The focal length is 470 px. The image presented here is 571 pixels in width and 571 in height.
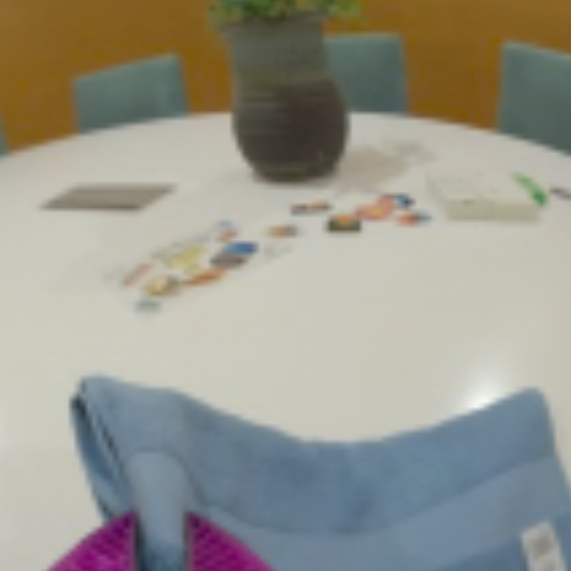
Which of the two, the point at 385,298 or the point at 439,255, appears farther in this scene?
the point at 439,255

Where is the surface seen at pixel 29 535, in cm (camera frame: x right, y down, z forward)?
(-17.3, 17.7, 26.1)

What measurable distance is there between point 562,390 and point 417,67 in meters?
2.58

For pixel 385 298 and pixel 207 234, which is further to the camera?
pixel 207 234

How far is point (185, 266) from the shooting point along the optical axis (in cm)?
58.1

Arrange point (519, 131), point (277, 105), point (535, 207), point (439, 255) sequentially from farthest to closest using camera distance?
point (519, 131), point (277, 105), point (535, 207), point (439, 255)

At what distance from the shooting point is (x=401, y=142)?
97.8 cm

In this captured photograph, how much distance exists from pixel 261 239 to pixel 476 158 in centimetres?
52.2

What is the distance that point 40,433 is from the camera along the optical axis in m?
0.35

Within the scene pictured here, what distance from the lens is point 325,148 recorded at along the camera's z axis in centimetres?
75.5

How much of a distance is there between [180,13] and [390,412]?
3.02 meters

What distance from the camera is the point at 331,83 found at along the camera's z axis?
74.2 cm

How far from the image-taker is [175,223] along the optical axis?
2.321 ft

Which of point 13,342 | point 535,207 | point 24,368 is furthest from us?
point 535,207

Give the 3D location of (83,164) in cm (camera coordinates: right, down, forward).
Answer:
(-54.0, -35.0, 119.4)

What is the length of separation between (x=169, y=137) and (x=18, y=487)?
1163 millimetres

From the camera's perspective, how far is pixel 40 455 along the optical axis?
1.078 feet

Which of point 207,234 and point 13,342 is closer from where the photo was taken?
point 13,342

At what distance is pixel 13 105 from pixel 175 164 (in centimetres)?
263.6

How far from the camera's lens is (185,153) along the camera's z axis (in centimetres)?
108.4

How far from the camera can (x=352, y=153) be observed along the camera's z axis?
0.92 metres

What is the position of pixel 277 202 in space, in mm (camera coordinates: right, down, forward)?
(-9, -130, 732)

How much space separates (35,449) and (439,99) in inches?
108.54
